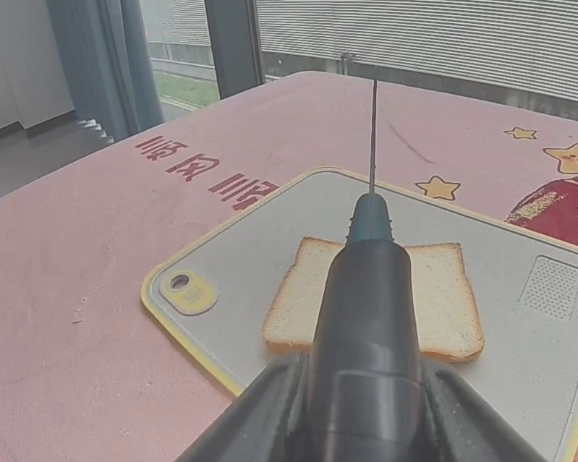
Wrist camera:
[request] Which one is closer up, the surface at (260, 186) or the surface at (311, 115)?
[reply] surface at (260, 186)
[request] The surface at (293, 105) is how far from the camera? In centimeters, please. Just the number.
[reply] 50.4
[request] Compare the surface at (132, 440) with the surface at (209, 291): which one is closer to the camera?
[reply] surface at (132, 440)
